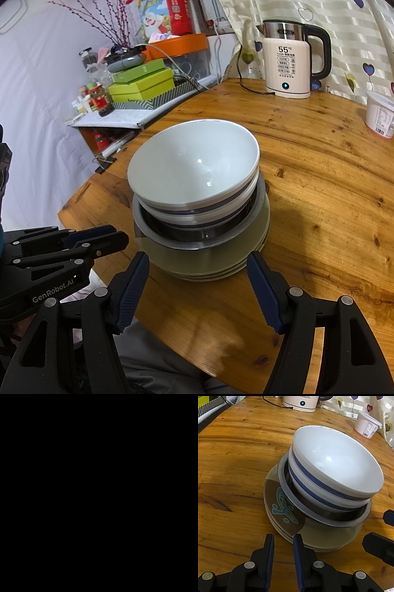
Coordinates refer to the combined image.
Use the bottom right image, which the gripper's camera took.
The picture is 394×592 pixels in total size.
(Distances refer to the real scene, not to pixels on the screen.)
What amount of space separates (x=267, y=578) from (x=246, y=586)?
1.5 cm

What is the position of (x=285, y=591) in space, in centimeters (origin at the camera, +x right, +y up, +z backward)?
(-1.0, -11.3, -13.1)

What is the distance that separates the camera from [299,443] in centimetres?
13.9

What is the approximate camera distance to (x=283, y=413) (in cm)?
42.5

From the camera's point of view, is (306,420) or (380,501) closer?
(380,501)

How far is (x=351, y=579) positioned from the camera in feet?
0.218

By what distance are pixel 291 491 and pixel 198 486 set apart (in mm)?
158

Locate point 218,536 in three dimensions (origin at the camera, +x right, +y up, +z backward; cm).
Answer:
(-9.8, -5.3, -14.9)

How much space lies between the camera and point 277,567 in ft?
0.483

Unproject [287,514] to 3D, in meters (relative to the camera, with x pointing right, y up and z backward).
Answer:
(-0.009, -0.023, -0.156)

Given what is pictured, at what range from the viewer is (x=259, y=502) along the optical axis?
194 millimetres

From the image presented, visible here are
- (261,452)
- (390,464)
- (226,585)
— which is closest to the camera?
(226,585)

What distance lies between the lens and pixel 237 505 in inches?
7.19

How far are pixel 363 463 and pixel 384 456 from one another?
398 millimetres

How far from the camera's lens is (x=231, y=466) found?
0.224 m

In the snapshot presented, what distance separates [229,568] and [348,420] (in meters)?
0.743

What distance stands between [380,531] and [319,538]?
0.155 meters

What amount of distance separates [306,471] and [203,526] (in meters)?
0.149

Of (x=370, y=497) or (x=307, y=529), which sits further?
(x=307, y=529)

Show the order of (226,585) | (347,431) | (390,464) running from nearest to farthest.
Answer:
(226,585) → (390,464) → (347,431)

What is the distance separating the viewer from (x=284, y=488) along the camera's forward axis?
136 millimetres

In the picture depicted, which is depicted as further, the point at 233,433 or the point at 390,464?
the point at 390,464

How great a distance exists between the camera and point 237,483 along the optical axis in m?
0.205
